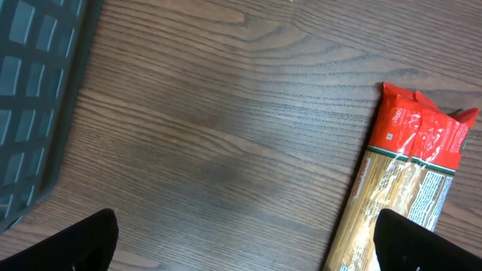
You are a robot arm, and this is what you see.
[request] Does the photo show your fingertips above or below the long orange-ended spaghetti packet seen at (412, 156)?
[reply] Below.
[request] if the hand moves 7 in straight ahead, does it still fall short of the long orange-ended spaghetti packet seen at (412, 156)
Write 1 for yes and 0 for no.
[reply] 0
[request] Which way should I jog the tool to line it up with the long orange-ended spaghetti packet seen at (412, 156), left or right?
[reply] Right.
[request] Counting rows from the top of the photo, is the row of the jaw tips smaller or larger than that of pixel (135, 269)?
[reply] Smaller.
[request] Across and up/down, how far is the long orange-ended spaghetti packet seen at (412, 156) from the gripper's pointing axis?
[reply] Right 6.2 in / down 1.7 in.
